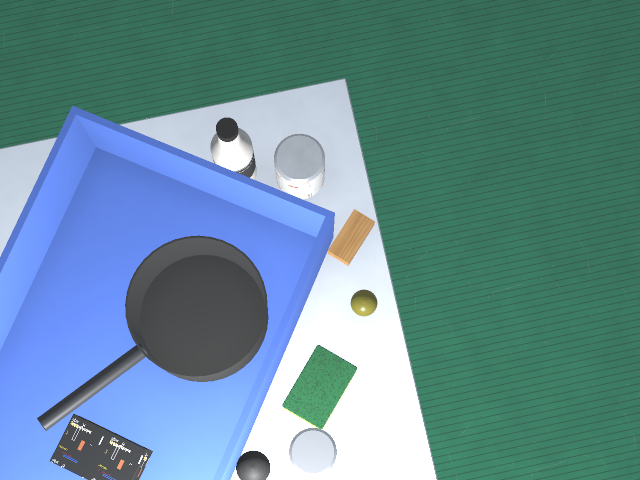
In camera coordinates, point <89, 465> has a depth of 1.8 meters.
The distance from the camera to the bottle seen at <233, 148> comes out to 1.8 meters.
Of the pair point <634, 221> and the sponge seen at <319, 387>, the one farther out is point <634, 221>.
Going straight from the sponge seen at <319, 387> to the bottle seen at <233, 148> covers 0.4 meters.
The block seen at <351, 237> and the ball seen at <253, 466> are 0.4 meters apart.
